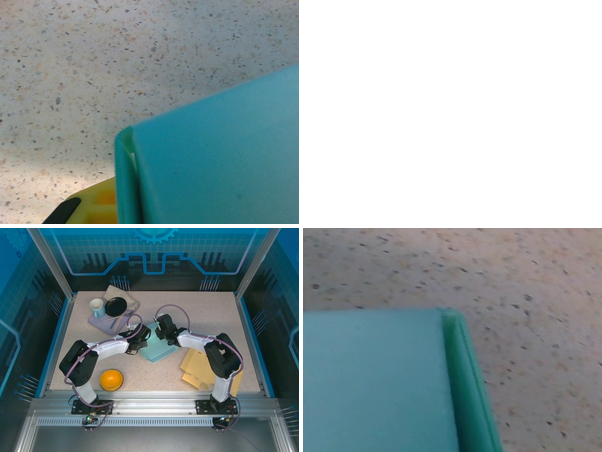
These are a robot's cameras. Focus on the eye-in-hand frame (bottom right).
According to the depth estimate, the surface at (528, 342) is 0.19 metres from the camera.
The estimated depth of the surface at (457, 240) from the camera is 0.21 metres.
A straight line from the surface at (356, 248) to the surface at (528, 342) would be 0.10 metres long.
